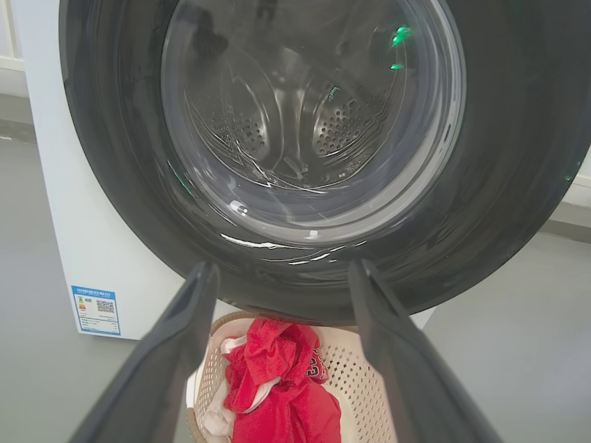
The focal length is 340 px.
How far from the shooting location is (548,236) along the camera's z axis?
1450 millimetres

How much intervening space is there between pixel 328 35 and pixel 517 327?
909 mm

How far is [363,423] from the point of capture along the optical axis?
1.747 ft

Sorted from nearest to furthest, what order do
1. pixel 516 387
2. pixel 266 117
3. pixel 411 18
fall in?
pixel 411 18, pixel 266 117, pixel 516 387

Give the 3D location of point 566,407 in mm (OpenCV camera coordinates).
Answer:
(589, 404, 700)

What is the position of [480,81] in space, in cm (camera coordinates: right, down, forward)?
(18.9, -14.3, 35.1)

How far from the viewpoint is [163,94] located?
39.3 centimetres

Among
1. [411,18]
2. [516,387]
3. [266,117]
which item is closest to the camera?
[411,18]

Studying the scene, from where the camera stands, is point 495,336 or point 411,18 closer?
point 411,18

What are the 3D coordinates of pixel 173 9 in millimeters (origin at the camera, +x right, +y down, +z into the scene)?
(-125, -219, 349)

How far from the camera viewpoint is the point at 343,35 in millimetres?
382

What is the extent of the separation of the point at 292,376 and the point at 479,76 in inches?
17.03

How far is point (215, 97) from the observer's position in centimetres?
42.0

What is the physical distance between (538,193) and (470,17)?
0.182 meters

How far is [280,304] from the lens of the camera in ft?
1.501

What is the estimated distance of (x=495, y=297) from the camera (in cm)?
99.9

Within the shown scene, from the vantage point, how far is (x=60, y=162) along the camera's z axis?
418mm

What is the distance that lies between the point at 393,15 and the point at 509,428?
742 mm

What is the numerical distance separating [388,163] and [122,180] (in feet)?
1.096

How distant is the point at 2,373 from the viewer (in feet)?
1.691

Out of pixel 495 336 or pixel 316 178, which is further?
pixel 495 336

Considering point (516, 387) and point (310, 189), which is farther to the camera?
point (516, 387)

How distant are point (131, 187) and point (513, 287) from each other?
44.82 inches
